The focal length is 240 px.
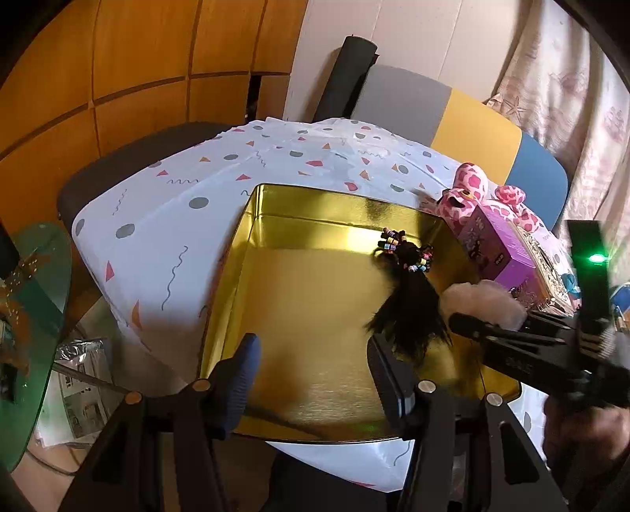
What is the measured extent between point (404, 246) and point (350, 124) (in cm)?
71.6

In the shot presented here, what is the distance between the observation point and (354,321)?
9.38 inches

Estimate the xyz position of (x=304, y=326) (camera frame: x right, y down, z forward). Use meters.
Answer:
(-0.008, 0.048, 0.225)

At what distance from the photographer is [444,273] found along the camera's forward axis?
31.3 cm

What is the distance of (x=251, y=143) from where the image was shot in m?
0.508

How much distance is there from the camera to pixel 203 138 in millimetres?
516

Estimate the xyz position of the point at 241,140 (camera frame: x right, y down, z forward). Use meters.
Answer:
(-0.176, -0.332, 0.513)

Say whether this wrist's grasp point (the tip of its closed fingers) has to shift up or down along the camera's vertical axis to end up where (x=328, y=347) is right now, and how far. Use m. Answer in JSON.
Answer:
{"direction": "down", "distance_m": 0.031}

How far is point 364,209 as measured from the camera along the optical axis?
323 millimetres

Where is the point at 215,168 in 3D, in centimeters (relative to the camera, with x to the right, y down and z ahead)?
(-18.4, -20.4, 40.4)

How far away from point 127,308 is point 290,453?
22.1cm

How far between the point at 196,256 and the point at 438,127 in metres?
1.041

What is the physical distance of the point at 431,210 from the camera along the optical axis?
0.410 metres

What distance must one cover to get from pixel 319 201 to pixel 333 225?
4.2cm

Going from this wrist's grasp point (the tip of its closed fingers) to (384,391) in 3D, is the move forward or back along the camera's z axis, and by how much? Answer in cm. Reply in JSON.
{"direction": "back", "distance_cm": 5.6}

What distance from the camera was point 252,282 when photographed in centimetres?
24.7

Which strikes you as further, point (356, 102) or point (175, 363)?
point (356, 102)

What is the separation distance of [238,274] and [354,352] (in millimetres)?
139

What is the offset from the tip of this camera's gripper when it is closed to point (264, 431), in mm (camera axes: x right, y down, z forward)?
(-36, 84, 25)

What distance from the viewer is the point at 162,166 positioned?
15.42 inches

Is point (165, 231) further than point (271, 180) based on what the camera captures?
No

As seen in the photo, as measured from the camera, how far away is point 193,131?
55.0 cm

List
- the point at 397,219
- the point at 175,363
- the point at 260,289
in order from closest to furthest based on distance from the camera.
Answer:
the point at 175,363 → the point at 260,289 → the point at 397,219

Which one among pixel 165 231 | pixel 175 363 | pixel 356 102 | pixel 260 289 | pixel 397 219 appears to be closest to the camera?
pixel 175 363

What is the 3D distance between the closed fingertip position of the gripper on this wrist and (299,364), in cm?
8.1

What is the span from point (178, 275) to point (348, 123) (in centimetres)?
84.2
